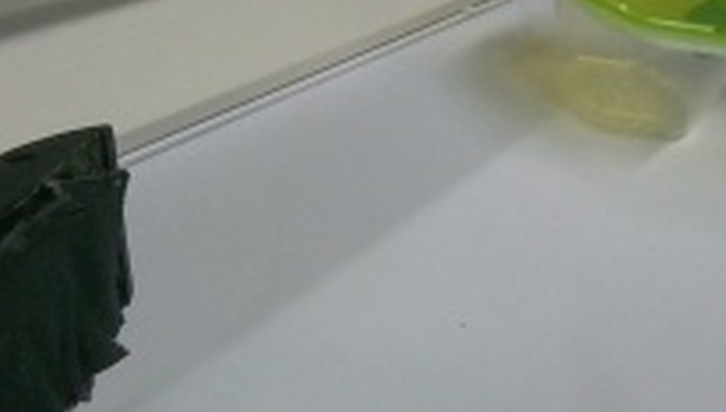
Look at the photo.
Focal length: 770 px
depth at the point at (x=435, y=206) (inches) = 11.3
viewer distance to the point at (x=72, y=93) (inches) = 11.1
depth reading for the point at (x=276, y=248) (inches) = 10.1
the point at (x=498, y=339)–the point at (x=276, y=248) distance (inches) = 3.1
